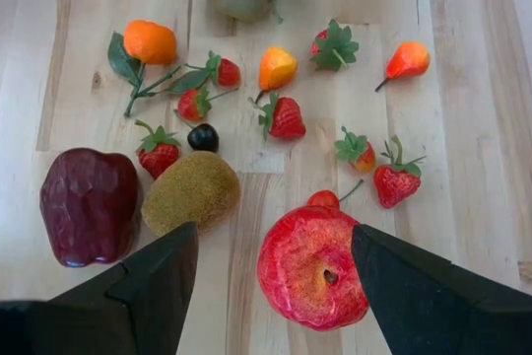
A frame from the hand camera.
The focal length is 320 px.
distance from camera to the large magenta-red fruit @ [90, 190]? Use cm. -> 20.8 cm
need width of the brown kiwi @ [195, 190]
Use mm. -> 67 mm
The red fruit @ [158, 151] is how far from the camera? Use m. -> 0.245 m
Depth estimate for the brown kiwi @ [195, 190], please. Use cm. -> 21.2 cm
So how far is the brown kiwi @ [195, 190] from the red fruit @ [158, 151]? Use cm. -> 5.6 cm
